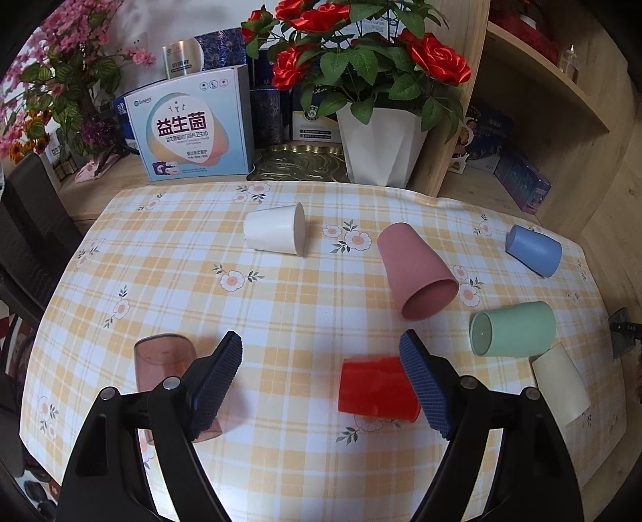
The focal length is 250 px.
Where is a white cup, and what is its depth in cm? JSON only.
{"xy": [277, 229], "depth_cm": 27.6}
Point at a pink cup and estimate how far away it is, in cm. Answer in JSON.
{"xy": [422, 283], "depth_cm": 22.1}
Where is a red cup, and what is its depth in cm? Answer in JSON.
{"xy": [375, 386], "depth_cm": 17.3}
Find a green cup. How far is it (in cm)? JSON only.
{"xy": [520, 330], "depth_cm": 19.9}
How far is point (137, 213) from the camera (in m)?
0.368
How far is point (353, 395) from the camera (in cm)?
17.5
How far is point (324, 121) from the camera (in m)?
0.556
